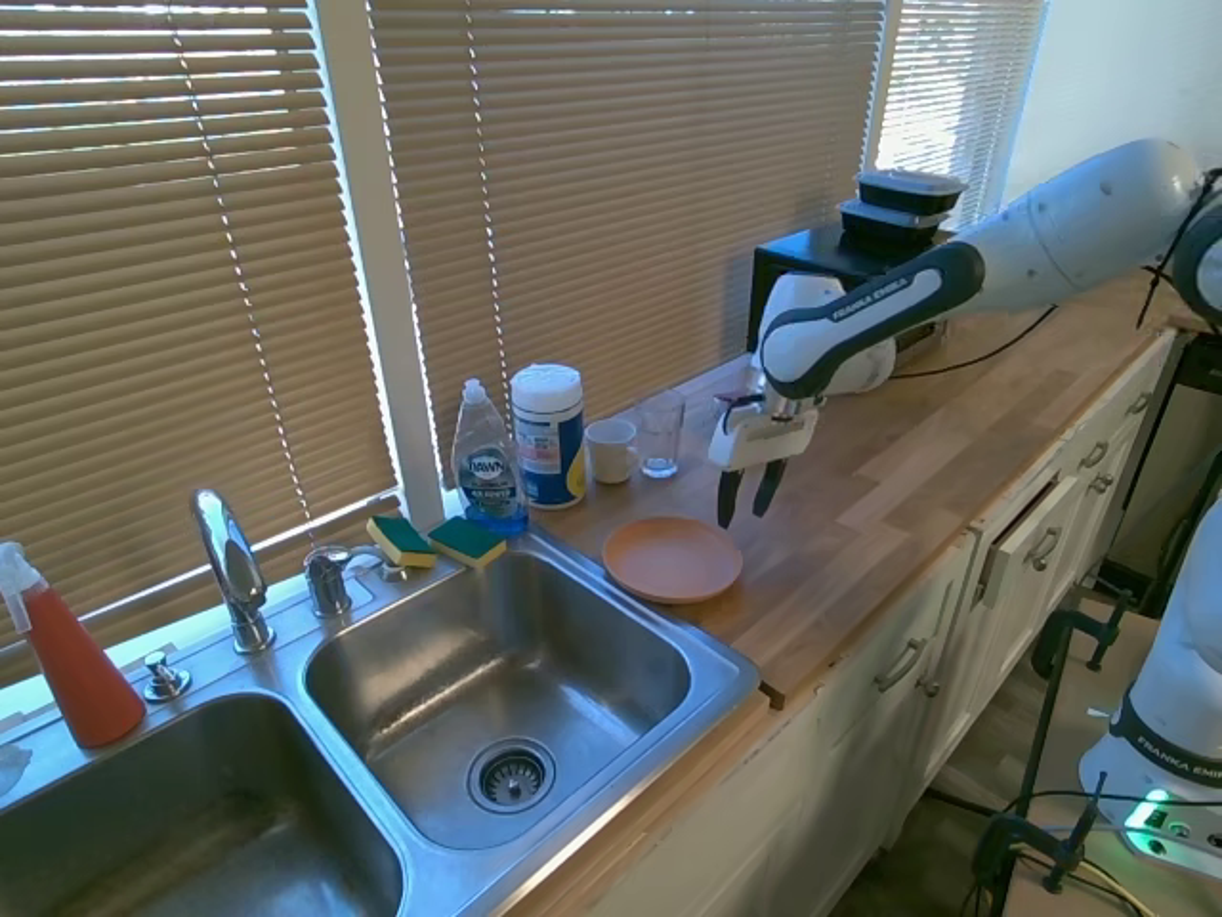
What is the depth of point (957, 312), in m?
0.75
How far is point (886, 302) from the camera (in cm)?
77.3
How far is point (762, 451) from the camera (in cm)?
102.3
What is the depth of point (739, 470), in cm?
101.5
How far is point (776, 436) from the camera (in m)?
1.03
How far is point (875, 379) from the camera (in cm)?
90.8
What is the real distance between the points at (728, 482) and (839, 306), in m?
0.30
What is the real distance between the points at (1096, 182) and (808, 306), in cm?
33.3
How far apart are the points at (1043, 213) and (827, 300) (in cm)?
27.0
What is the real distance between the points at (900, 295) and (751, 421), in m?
0.26
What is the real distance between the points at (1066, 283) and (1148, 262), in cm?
6.3
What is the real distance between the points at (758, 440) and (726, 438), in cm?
5.9
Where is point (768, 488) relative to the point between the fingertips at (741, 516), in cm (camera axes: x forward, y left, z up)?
0.8, -4.0, 4.1
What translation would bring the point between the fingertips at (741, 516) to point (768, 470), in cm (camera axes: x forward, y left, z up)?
0.4, -3.9, 6.5
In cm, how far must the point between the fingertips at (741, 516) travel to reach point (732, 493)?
7.8
